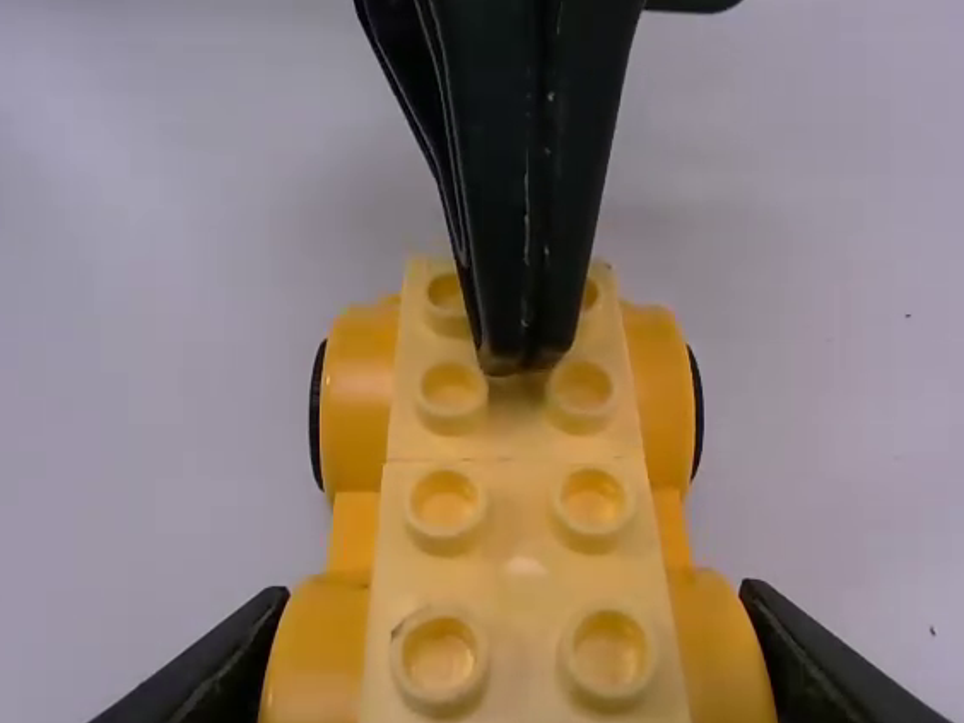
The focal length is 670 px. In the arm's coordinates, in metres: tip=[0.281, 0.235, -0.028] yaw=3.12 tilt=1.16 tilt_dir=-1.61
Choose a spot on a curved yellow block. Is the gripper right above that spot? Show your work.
Curved yellow block: pixel (315, 664)
Going straight down, the gripper lands at: (518, 622)
Offset right in the picture ≈ -0.023 m
Offset up in the picture ≈ -0.012 m
Picture right, in the arm's axes = (cos(yaw), sin(yaw)) = (cos(3.12), sin(3.12)) = (-1.000, 0.022)
Picture up, in the arm's axes = (-sin(yaw), cos(yaw)) = (-0.022, -1.000)
Move = offset right × picture right + offset up × picture up = -0.023 × (-1.000, 0.022) + (-0.012) × (-0.022, -1.000) = (0.023, 0.011) m
Goal = tip + move = (0.281, 0.235) + (0.023, 0.011) = (0.304, 0.246) m
Length of the move = √(0.023² + 0.011²) = 0.025 m
Lined up (within 0.02 m)? 0.025 ≥ 0.02, so no
